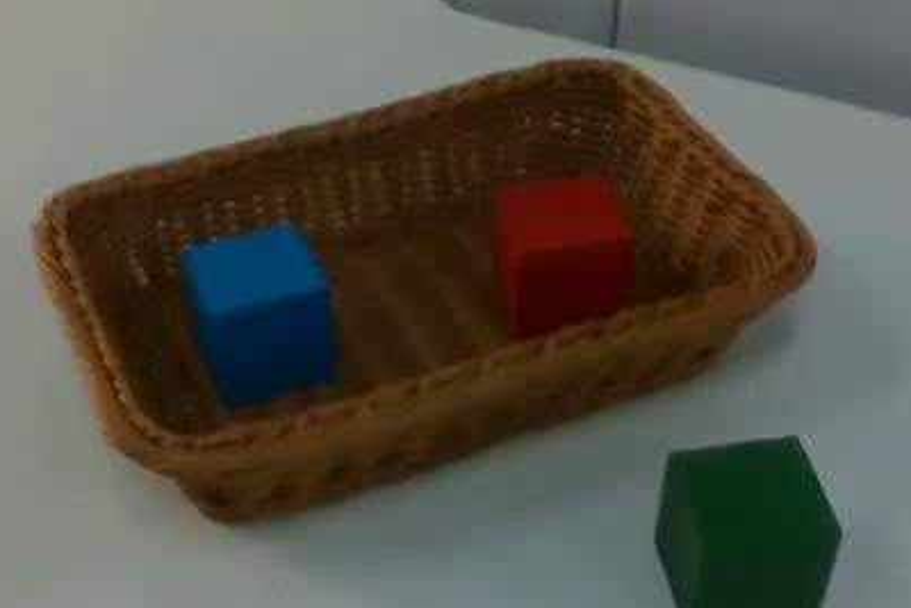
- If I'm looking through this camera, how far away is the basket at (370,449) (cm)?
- Approx. 52.9 cm.
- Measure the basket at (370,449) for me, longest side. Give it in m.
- Approx. 0.290 m.
